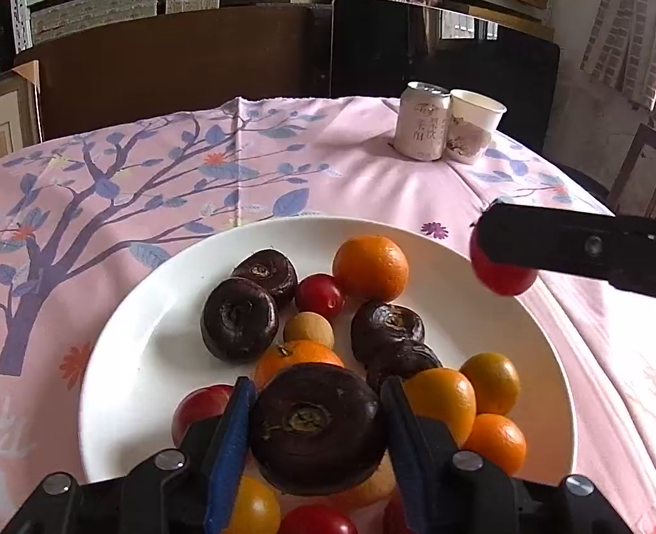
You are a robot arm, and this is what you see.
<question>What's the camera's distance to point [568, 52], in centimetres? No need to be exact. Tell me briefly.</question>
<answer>In camera coordinates, point [568, 52] has a depth of 117 centimetres.</answer>
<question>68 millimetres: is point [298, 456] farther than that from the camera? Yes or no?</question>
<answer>yes</answer>
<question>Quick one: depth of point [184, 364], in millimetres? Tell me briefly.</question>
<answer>The estimated depth of point [184, 364] from the camera is 199 millimetres.</answer>
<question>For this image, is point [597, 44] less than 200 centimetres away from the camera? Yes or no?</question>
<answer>yes</answer>
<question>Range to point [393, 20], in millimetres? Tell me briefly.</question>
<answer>The camera is separated from point [393, 20] by 978 millimetres.</answer>
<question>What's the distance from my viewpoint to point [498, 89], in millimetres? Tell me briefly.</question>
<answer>The camera is separated from point [498, 89] by 1212 millimetres.</answer>
